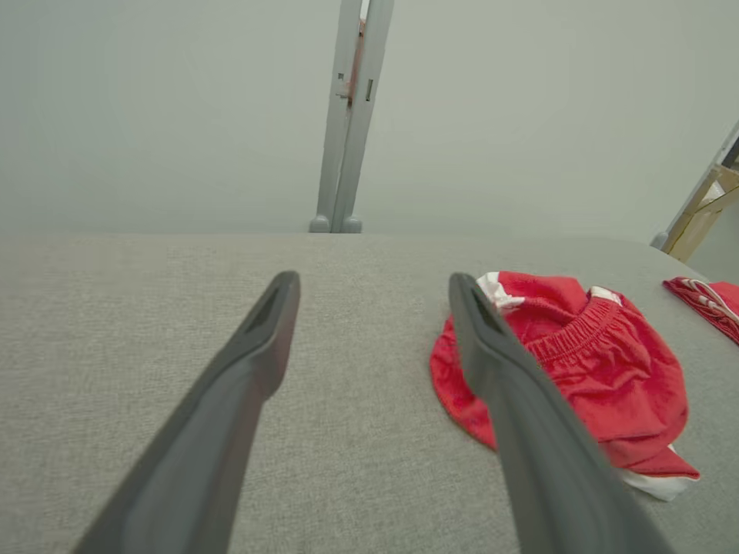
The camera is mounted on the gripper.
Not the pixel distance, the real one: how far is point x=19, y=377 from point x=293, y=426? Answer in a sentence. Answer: A straight line from point x=19, y=377 to point x=293, y=426 would be 6.8 inches long.
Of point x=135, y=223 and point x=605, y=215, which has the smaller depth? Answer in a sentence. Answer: When point x=135, y=223 and point x=605, y=215 are compared by distance to the camera, the closer is point x=135, y=223.
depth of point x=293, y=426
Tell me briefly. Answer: Point x=293, y=426 has a depth from the camera of 9.2 inches.
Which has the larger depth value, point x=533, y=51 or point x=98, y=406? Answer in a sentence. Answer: Between point x=533, y=51 and point x=98, y=406, the more distant from the lens is point x=533, y=51.
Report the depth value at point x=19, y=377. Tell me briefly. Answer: In camera coordinates, point x=19, y=377 has a depth of 8.8 inches.
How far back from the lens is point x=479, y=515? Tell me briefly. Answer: The depth of point x=479, y=515 is 8.5 inches.
